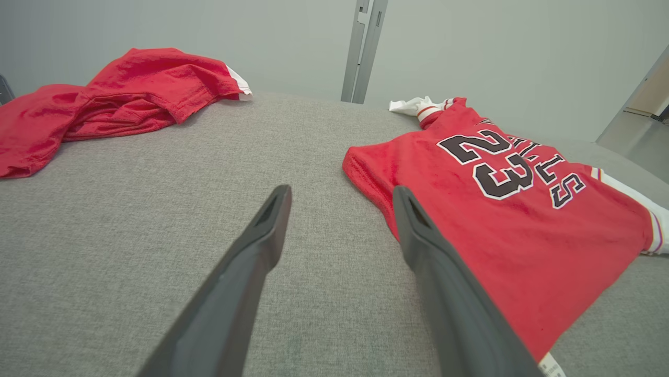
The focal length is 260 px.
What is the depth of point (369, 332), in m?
0.167
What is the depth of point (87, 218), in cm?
19.1
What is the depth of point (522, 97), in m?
0.828
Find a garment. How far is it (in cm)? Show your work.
Pixel: (159, 82)
Opposite edges: (103, 69), (125, 135)
Size in pixels = √((125 - 103)² + (135 - 69)²) = 70 px
True size ≈ 7.7 cm
Distance from the camera = focal length × true size / size in pixels = 260 × 7.7 / 70 = 28.6 cm
